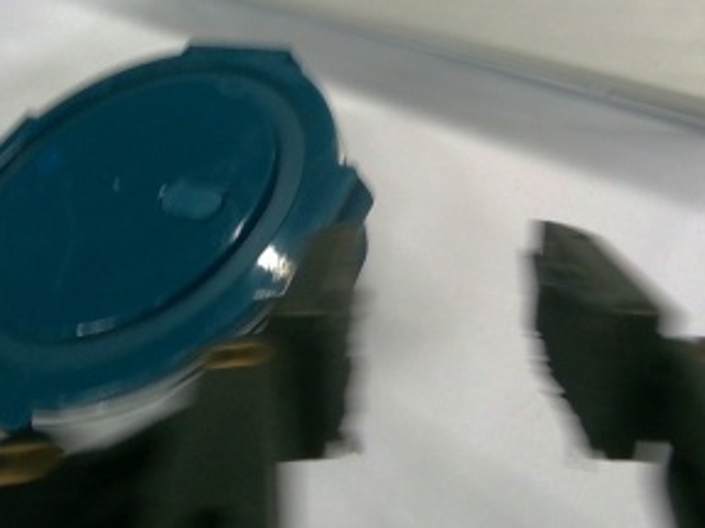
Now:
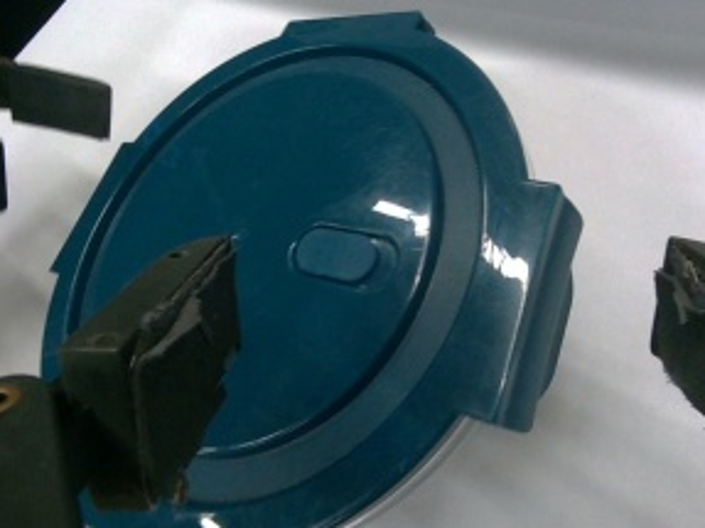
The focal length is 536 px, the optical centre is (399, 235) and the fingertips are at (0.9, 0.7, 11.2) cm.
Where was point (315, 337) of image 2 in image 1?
[165, 256]
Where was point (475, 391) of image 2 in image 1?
[271, 284]
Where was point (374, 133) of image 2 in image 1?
[237, 126]
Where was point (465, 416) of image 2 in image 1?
[263, 302]
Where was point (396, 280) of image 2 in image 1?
[232, 220]
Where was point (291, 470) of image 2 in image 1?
[128, 342]
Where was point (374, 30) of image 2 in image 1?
[253, 60]
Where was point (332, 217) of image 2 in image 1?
[194, 178]
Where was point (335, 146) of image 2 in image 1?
[205, 132]
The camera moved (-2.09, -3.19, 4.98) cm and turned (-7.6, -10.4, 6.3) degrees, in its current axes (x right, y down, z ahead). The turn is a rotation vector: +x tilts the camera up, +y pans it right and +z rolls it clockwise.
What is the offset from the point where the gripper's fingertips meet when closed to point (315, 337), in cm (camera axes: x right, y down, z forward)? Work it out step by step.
Same point in image 1: (165, 256)
Lens distortion: small
Corrected for the turn = (165, 256) rotated by (7.6, 10.4, -6.3) degrees = (273, 205)
Disparity in y = 205 − 337 = -132 px
Pixels from centre = 205 − 235 = -30 px
Depth = (focal length × move down − pixels from centre × move ahead) / disparity = (536 × (-3.19) − (-30) × 4.98) / (-132) = (-1709.84 − (-149.4)) / (-132) = -1560.44 / (-132) = 11.8 cm
Right of the camera = (x − centre x) × depth / focal length = (315 − 399) × 11.8 / 536 = -1.8 cm
Down from the camera = (y − centre y) × depth / focal length = (337 − 235) × 11.8 / 536 = 2.2 cm
From the fingertips = (right, down, depth) − fingertips = (-1.8, 2.2, 11.8) − (0.9, 0.7, 11.2) = (-2.7, 1.5, 0.6) cm
Between the fingers? maybe
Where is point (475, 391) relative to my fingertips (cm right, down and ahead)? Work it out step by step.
Same point in image 1: (271, 284)
Lens distortion: small
Corrected for the turn = (271, 284) rotated by (7.6, 10.4, -6.3) degrees = (373, 220)
Disparity in y = 220 − 391 = -171 px
Pixels from centre = 220 − 235 = -15 px
Depth = (focal length × move down − pixels from centre × move ahead) / disparity = (536 × (-3.19) − (-15) × 4.98) / (-171) = (-1709.84 − (-74.7)) / (-171) = -1635.14 / (-171) = 9.6 cm
Right of the camera = (x − centre x) × depth / focal length = (475 − 399) × 9.6 / 536 = 1.4 cm
Down from the camera = (y − centre y) × depth / focal length = (391 − 235) × 9.6 / 536 = 2.8 cm
From the fingertips = (right, down, depth) − fingertips = (1.4, 2.8, 9.6) − (0.9, 0.7, 11.2) = (0.5, 2.1, -1.6) cm
Between the fingers? maybe
